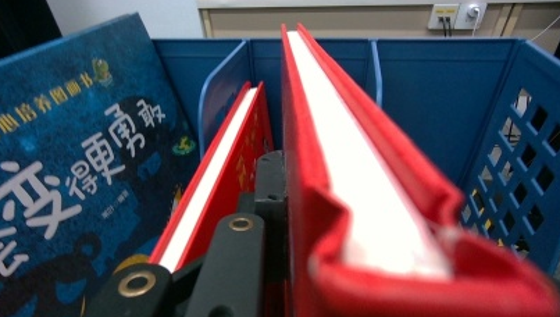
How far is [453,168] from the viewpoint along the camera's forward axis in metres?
0.233

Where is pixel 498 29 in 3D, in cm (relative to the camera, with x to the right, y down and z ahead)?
(81.0, -47.8, 112.4)

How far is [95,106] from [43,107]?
0.093 feet

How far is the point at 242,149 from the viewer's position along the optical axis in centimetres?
15.6

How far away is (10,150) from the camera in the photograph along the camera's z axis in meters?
0.130

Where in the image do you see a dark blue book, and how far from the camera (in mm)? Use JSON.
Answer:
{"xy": [66, 163], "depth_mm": 153}

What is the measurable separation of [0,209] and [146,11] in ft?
4.779

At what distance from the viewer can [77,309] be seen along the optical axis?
0.157 meters

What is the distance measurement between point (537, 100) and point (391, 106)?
78mm

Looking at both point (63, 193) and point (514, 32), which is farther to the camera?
point (514, 32)

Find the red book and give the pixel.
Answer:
(349, 173)

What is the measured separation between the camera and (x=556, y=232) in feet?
0.439

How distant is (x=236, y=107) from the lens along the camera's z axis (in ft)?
0.587

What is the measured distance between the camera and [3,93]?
0.419 feet

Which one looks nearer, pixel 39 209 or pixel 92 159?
pixel 39 209

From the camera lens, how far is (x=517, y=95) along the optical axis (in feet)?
0.566

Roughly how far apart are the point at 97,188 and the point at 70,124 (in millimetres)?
39

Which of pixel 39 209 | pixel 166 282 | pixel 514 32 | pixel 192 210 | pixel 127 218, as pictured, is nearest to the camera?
pixel 166 282

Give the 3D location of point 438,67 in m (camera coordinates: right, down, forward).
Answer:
(0.099, -0.057, 0.190)
